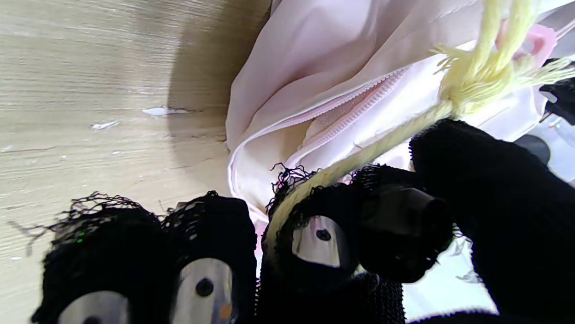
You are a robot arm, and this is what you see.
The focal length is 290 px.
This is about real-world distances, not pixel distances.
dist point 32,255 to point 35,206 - 6.5cm.
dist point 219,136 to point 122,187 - 8.1cm.
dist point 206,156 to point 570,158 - 319.7cm.
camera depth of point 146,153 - 19.3cm.
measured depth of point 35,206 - 17.3cm.
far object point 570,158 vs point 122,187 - Point 570,158.
